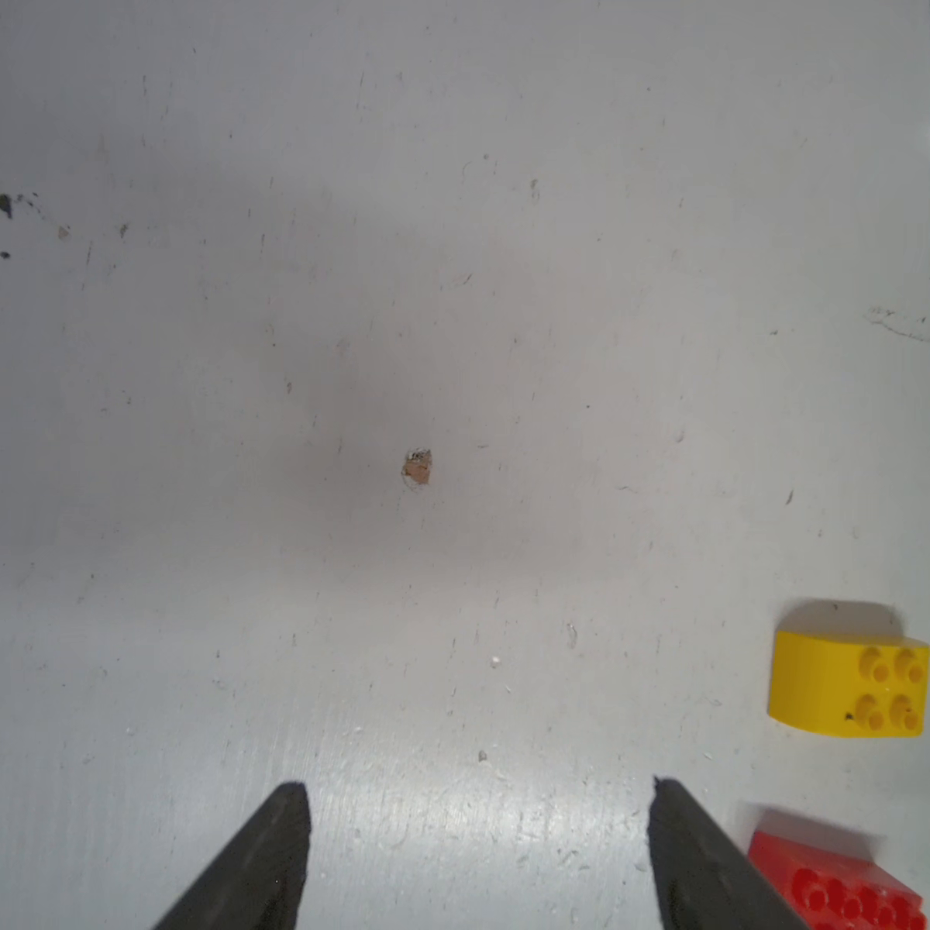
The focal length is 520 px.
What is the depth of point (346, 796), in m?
0.168
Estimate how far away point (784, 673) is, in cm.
19.8
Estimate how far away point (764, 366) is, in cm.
20.0
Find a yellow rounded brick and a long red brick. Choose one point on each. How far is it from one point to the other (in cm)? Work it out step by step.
Yellow rounded brick: pixel (845, 682), depth ≈ 18.8 cm
Long red brick: pixel (829, 886), depth ≈ 19.3 cm
Offset in the image plane ≈ 7.4 cm
Depth offset = 19.3 - 18.8 = 0.5 cm
Straight-line distance = √(offset in the image plane² + depth offset²) = √(7.4² + 0.5²) = 7.4 cm
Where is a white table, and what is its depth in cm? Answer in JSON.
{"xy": [145, 403], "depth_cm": 15.4}
